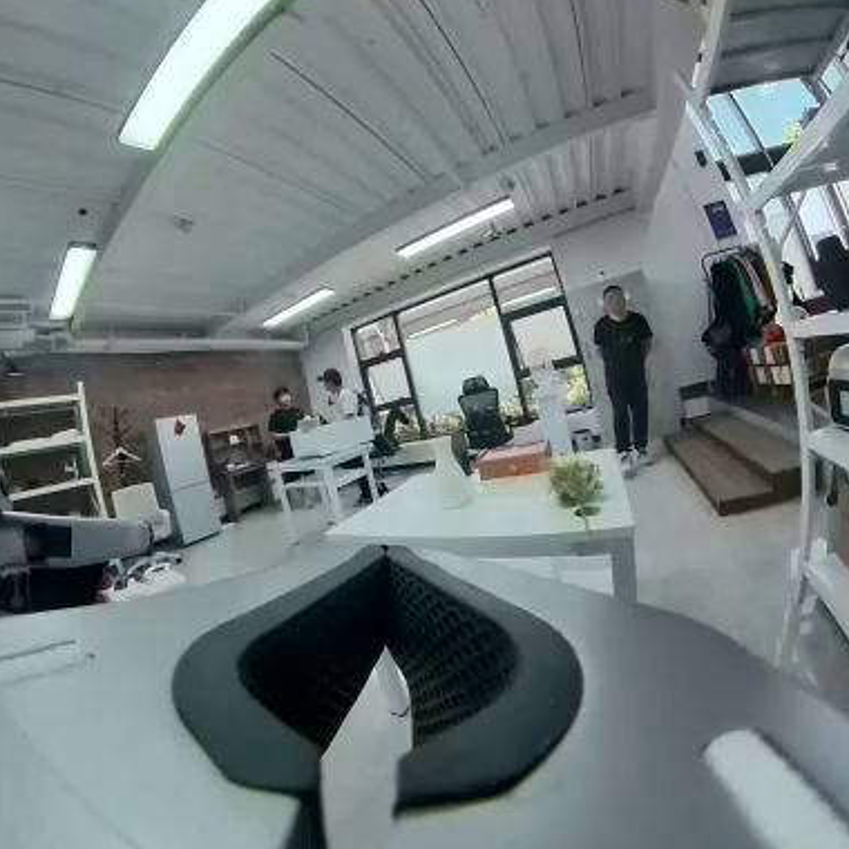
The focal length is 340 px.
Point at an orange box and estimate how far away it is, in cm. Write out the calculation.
Position in the image: (506, 461)
Edge pixels: (480, 465), (548, 456)
Span in the image = √((548 − 480)² + (465 − 456)²) = 69 px
Physical span ≈ 22.7 cm
Depth = focal length × physical span / span in the image = 340 × 22.7 / 69 = 111.9 cm
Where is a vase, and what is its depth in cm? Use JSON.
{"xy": [456, 490], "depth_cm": 90.6}
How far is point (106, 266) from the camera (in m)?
2.24
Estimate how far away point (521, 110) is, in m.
1.95
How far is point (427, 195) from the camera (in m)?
2.70
